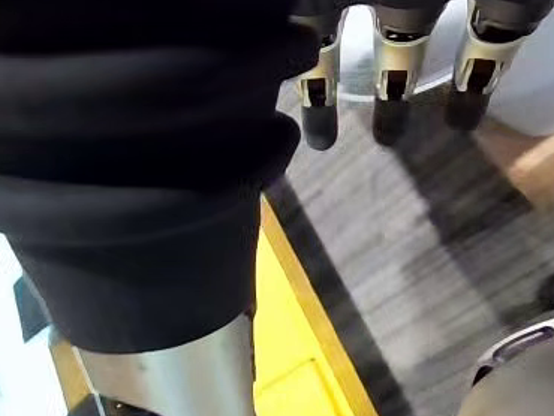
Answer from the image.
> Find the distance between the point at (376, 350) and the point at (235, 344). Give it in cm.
Roughly 61.2 centimeters
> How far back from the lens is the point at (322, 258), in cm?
Roughly 69.7 centimeters
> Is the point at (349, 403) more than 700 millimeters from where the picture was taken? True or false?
False
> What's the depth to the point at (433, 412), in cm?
Roughly 56.9 centimeters
